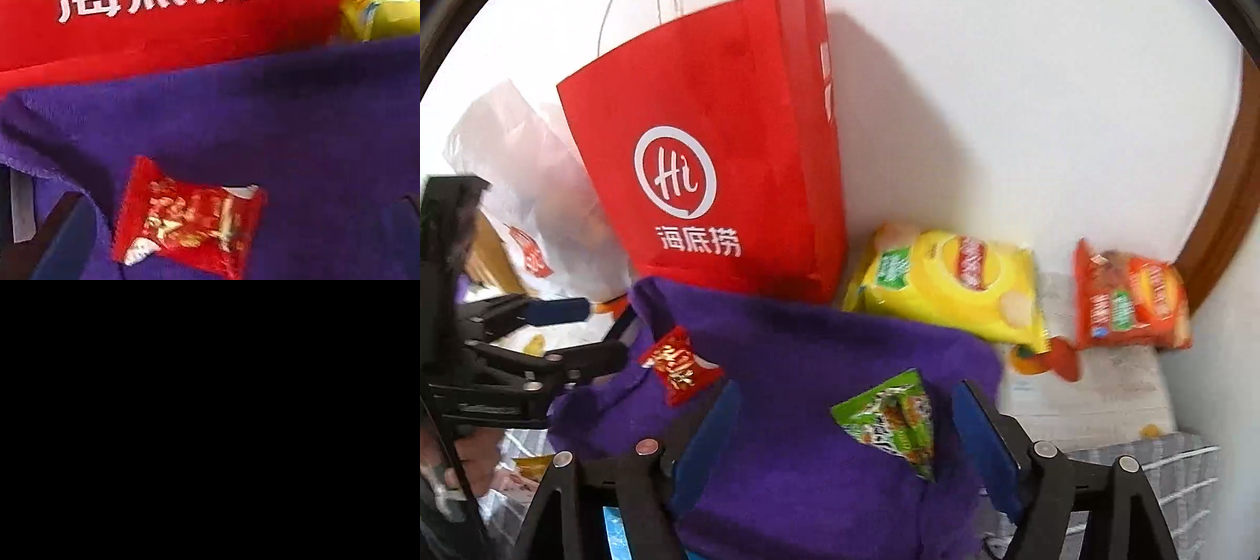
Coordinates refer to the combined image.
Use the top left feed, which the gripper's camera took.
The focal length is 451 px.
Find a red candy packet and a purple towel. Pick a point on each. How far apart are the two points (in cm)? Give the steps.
Red candy packet: pixel (188, 222), depth ≈ 19.6 cm
Purple towel: pixel (311, 230), depth ≈ 22.5 cm
Difference in the image plane ≈ 6.3 cm
Depth difference = 22.5 - 19.6 = 2.9 cm
Total distance = √(difference in the image plane² + depth difference²) = √(6.3² + 2.9²) = 6.9 cm
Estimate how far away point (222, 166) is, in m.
0.238
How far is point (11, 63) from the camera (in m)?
0.201
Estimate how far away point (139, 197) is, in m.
0.203
